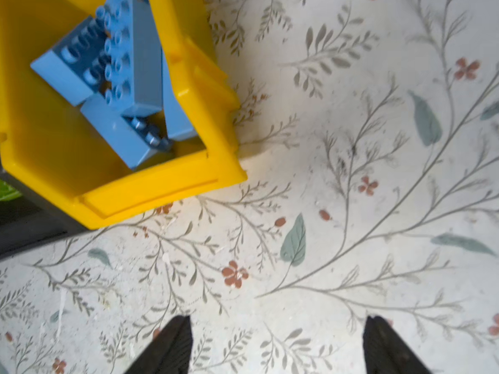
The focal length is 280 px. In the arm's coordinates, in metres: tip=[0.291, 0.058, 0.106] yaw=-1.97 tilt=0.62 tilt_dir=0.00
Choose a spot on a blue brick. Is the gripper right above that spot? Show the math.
Blue brick: at (71, 65)
Going straight down, the gripper lands at: (322, 268)
Offset right in the picture ≈ -0.150 m
Offset up in the picture ≈ 0.120 m
Picture right, in the arm's axes = (cos(yaw), sin(yaw)) = (cos(-1.97), sin(-1.97)) = (-0.389, -0.921)
Picture up, in the arm's axes = (-sin(yaw), cos(yaw)) = (0.921, -0.389)
Move = offset right × picture right + offset up × picture up = -0.150 × (-0.389, -0.921) + 0.120 × (0.921, -0.389) = (0.169, 0.091) m
New position = tip + move = (0.291, 0.058) + (0.169, 0.091) = (0.460, 0.149) m
Length of the move = √(0.169² + 0.091²) = 0.192 m
Lined up (within 0.02 m)? 0.192 ≥ 0.02, so no
